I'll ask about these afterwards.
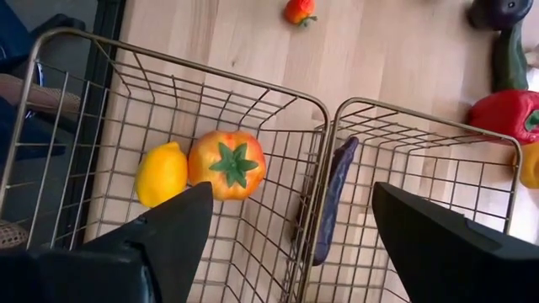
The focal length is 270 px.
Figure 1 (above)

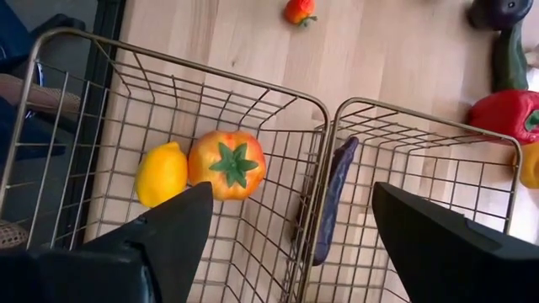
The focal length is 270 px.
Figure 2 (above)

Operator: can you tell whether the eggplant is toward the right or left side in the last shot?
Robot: right
